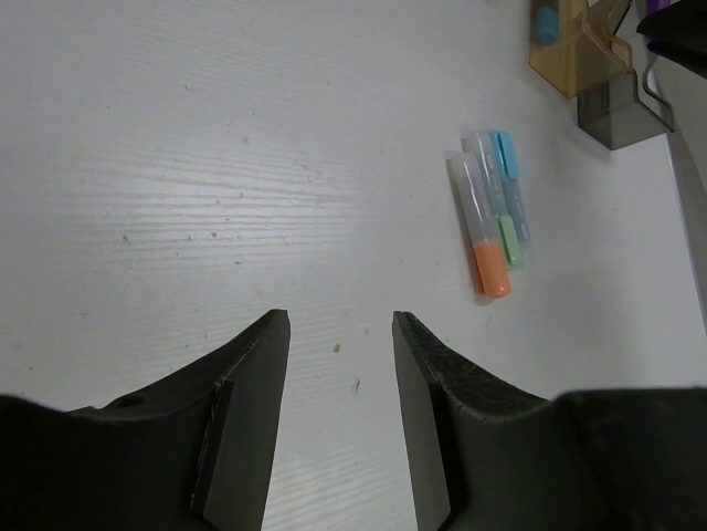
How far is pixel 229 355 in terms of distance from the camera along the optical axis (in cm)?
10.1

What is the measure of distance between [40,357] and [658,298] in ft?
1.961

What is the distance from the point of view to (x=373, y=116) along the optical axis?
31.3 centimetres

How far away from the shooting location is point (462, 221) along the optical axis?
1.136ft

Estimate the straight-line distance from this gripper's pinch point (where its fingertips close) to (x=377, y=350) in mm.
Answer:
139

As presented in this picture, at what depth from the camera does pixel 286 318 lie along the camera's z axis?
0.150m

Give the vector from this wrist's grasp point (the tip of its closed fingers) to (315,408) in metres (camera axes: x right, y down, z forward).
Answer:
(-0.018, 0.064, 0.103)

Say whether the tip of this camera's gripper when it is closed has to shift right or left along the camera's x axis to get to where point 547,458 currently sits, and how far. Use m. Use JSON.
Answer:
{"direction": "right", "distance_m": 0.023}

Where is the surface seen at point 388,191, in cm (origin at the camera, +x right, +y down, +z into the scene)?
(2.3, -5.7, 30.9)

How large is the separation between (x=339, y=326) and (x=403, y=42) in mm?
234

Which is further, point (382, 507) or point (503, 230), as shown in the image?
point (503, 230)

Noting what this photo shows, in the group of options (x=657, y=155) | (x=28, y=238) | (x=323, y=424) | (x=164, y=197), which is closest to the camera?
(x=28, y=238)

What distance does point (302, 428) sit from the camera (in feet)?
0.808

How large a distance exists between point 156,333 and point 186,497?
16.5 centimetres

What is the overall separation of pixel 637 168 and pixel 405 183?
1.287 ft

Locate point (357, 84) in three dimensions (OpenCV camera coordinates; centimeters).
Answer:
(0.1, -13.4, 31.0)

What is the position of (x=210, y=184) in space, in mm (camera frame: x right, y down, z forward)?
(-82, -49, 241)

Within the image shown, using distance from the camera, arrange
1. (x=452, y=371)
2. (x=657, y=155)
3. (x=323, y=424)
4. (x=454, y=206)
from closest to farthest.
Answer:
1. (x=452, y=371)
2. (x=323, y=424)
3. (x=454, y=206)
4. (x=657, y=155)

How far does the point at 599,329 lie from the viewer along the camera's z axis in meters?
0.430

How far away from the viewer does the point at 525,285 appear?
1.234ft

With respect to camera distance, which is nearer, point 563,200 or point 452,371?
point 452,371

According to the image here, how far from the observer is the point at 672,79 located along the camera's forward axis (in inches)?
25.92

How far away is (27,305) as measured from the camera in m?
0.187

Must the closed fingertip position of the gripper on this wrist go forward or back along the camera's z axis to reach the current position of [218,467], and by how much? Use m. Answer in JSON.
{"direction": "back", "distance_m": 0.075}

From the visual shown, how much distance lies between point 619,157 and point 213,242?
0.498 meters

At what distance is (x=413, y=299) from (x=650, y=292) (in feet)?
1.189

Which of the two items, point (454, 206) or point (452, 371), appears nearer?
point (452, 371)
